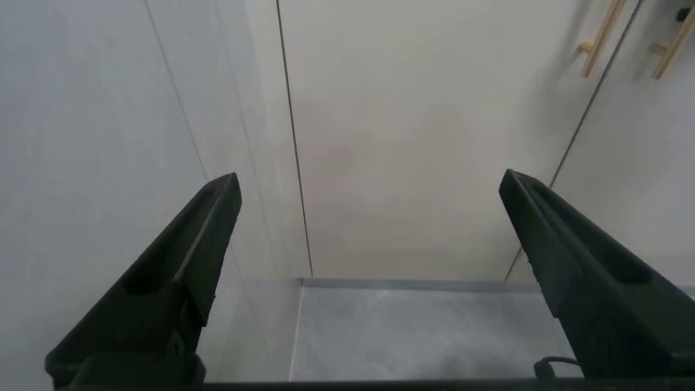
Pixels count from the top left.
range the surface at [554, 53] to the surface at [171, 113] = 46.0 cm
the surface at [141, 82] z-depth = 20.5 cm
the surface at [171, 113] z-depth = 23.9 cm
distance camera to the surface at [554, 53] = 44.9 cm
